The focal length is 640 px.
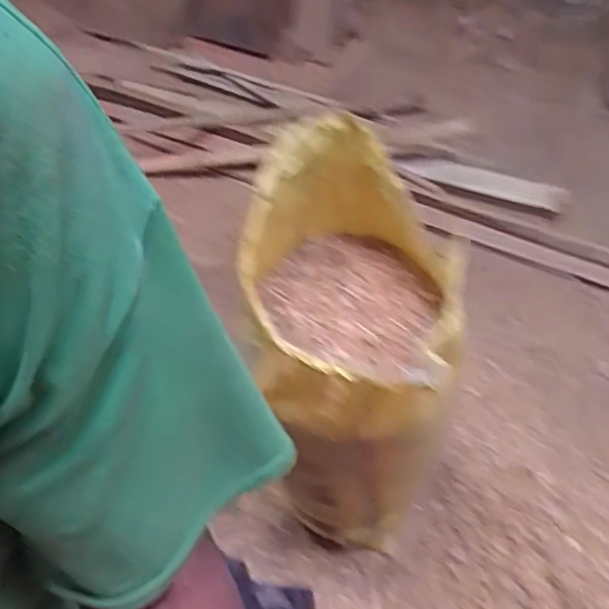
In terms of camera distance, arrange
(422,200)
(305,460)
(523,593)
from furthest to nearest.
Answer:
(422,200)
(523,593)
(305,460)

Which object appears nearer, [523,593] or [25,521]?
[25,521]

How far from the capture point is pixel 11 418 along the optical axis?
0.674ft

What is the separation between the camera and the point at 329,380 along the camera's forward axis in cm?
79.0

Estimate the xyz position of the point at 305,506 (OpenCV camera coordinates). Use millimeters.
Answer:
(3, 384, 1214)

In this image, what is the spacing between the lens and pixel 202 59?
1.907 m

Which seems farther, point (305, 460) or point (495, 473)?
point (495, 473)

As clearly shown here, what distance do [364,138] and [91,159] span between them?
2.411ft

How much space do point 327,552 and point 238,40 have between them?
4.618ft

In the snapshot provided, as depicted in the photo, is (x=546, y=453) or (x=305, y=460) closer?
(x=305, y=460)

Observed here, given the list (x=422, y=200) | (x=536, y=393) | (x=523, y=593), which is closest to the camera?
(x=523, y=593)

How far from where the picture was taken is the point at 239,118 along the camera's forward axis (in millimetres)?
1925

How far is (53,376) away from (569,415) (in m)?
1.525

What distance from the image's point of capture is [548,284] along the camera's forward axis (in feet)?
5.584

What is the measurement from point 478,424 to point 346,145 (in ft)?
2.896

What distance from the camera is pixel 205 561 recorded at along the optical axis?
361 millimetres

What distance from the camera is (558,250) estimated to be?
1.721 meters

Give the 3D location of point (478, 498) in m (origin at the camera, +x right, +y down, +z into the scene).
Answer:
(0.367, 0.408, 1.342)

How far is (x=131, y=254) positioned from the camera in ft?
0.693

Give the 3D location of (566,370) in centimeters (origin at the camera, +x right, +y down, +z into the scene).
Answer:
(65.9, 16.6, 160.2)

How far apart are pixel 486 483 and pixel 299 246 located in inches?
27.52

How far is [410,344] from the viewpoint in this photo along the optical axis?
0.899 meters

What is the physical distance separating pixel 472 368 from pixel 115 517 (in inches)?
56.29
